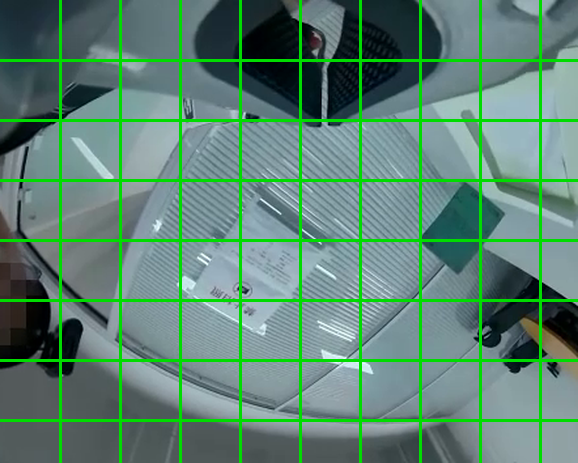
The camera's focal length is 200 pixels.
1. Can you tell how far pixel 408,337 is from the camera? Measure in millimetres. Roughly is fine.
About 966 millimeters.
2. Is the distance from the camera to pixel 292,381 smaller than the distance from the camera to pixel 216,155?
No.
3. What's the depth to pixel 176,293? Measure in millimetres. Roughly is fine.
About 803 millimeters.
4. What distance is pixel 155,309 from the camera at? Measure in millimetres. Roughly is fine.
About 838 millimeters.
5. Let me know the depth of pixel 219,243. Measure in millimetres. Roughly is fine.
About 710 millimeters.
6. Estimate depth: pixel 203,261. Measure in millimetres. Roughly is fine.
About 743 millimeters.
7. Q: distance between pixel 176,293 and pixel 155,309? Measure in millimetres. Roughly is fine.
About 173 millimeters.
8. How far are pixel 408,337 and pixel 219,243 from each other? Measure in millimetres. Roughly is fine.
About 1137 millimeters.
